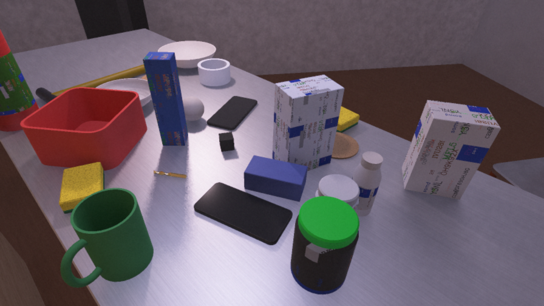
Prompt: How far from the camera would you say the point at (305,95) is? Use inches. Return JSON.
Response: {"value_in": 18.8}

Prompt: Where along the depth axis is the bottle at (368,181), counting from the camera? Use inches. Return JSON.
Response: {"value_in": 17.8}

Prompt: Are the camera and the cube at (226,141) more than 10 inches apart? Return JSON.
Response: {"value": true}

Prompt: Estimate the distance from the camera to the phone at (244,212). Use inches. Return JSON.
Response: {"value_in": 19.1}

